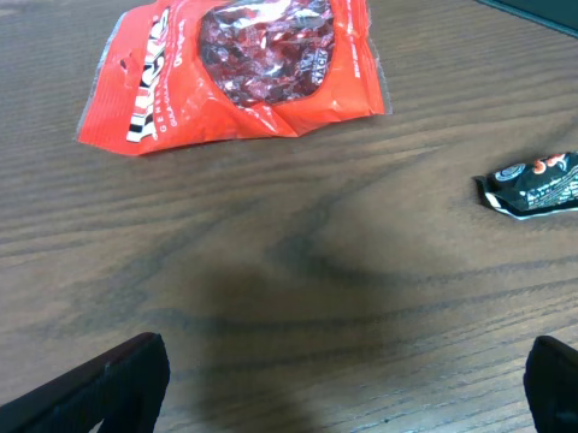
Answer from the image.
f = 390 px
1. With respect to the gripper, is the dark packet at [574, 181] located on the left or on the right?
right
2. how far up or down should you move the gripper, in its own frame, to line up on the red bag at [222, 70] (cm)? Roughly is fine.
5 up
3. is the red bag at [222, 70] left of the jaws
Yes.
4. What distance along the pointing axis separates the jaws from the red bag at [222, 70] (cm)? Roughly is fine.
14
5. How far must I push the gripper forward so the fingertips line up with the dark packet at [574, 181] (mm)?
113
